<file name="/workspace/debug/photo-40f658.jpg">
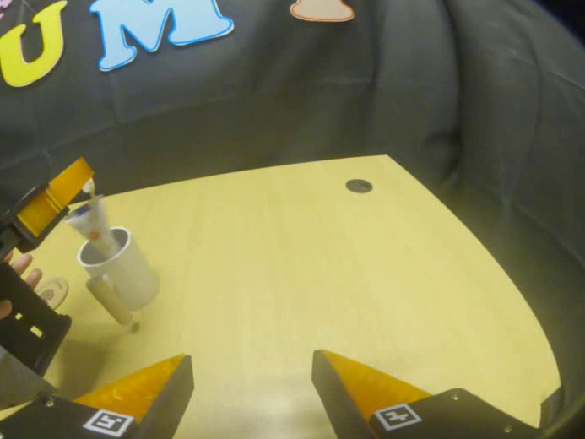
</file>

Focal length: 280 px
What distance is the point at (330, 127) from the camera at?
About 24.8 in from the camera.

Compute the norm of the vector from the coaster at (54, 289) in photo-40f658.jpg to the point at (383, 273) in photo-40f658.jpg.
Looks like 20.7 in.

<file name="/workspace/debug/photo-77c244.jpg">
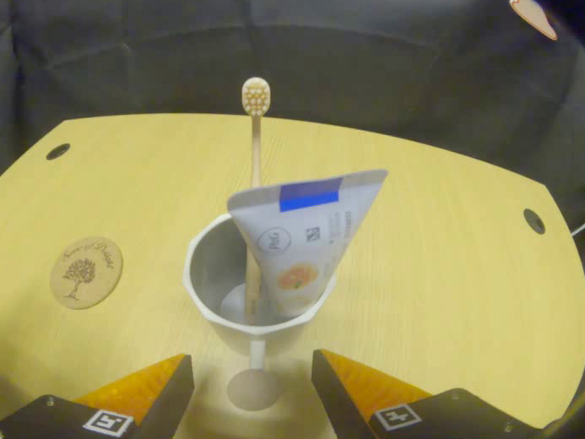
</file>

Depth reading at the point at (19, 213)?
Its depth is about 9.9 in.

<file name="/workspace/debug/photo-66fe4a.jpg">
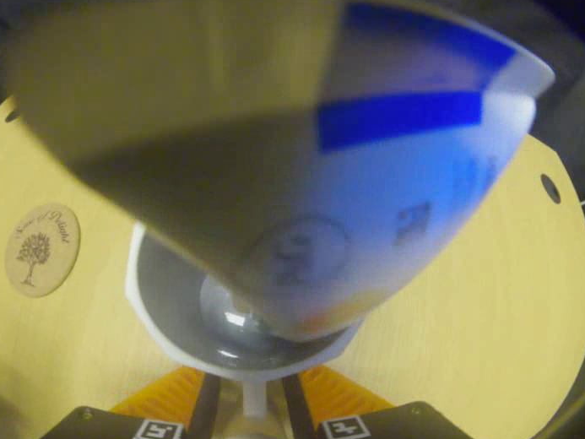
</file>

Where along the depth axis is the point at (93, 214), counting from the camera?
That's 6.9 in.

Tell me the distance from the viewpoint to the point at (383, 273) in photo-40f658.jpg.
Around 13.6 in.

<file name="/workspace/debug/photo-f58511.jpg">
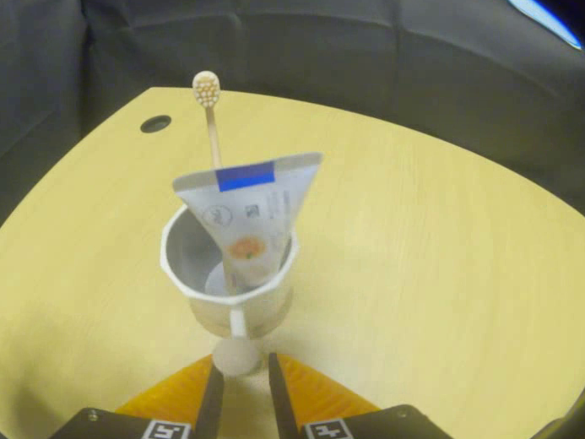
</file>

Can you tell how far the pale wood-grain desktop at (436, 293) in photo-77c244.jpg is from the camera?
The camera is 9.2 in from the pale wood-grain desktop at (436, 293) in photo-77c244.jpg.

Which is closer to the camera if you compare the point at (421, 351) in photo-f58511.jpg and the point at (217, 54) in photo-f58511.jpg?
That would be the point at (421, 351) in photo-f58511.jpg.

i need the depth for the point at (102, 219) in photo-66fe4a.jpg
I'd say 6.9 in.

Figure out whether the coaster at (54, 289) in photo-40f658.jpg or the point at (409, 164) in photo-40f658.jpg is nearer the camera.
It looks like the coaster at (54, 289) in photo-40f658.jpg is nearer.

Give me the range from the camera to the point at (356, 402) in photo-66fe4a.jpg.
That's 3.2 in.

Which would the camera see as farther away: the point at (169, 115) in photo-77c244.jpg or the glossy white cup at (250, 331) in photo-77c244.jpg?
It's the point at (169, 115) in photo-77c244.jpg.

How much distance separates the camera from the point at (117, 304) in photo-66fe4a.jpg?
5.8 in or so.

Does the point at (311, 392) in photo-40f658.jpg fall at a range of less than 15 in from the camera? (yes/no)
yes

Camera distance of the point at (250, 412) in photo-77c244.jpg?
The camera is 5.9 in from the point at (250, 412) in photo-77c244.jpg.

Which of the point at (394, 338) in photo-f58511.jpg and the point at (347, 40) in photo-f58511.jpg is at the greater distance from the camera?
The point at (347, 40) in photo-f58511.jpg is more distant.

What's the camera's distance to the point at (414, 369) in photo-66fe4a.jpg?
Roughly 5.9 in from the viewpoint.

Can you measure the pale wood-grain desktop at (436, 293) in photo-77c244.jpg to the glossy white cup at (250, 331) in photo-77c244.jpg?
The distance is about 8.3 in.

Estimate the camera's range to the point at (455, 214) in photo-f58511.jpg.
Roughly 11.7 in.

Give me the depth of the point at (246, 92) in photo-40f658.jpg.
Roughly 21.5 in from the viewpoint.

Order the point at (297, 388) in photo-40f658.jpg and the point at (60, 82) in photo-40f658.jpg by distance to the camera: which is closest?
I'd say the point at (297, 388) in photo-40f658.jpg.

